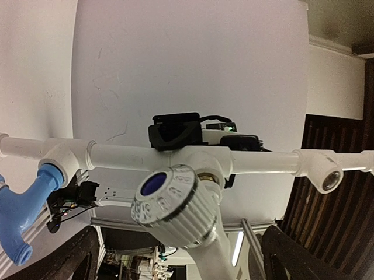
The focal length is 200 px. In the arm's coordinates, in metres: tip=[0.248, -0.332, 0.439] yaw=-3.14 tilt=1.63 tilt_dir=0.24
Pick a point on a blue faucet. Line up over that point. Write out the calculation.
Blue faucet: at (23, 215)
Going straight down, the gripper lands at: (183, 237)
Offset right in the picture ≈ -0.020 m
Offset up in the picture ≈ 0.011 m
Picture right, in the arm's axes = (cos(yaw), sin(yaw)) = (cos(-3.14), sin(-3.14)) = (-1.000, -0.002)
Picture up, in the arm's axes = (-sin(yaw), cos(yaw)) = (0.002, -1.000)
Move = offset right × picture right + offset up × picture up = -0.020 × (-1.000, -0.002) + 0.011 × (0.002, -1.000) = (0.020, -0.011) m
Target = tip + move = (0.248, -0.332) + (0.020, -0.011) = (0.268, -0.343) m
Distance to move = √(0.020² + (-0.011)²) = 0.023 m
Already lined up (within 0.02 m)? 0.023 ≥ 0.02, so no
